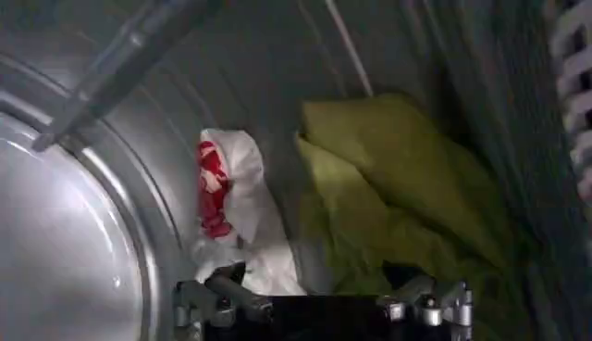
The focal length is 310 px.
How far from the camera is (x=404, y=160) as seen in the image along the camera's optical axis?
0.20 metres

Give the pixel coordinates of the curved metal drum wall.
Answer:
(83, 232)

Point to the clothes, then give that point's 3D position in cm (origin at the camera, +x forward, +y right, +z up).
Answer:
[352, 195], at (21.4, 3.9, -1.5)

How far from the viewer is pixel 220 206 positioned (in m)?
0.26

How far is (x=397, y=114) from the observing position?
203 millimetres

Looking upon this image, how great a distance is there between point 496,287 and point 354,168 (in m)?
0.12

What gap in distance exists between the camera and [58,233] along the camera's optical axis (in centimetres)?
30.7

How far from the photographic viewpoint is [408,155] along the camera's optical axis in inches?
7.85

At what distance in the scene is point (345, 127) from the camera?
212mm

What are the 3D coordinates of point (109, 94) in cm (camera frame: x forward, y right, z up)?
(27.8, -17.2, 7.3)

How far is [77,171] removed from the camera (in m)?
0.30

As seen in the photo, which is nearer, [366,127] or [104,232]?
[366,127]

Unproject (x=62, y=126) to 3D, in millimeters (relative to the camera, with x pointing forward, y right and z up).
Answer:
(290, -225, 46)

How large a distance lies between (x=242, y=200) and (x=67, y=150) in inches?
7.43

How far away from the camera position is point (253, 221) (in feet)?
0.87

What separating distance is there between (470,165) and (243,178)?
173mm

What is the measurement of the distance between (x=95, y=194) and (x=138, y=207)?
43 millimetres

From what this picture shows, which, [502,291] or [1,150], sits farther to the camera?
[1,150]
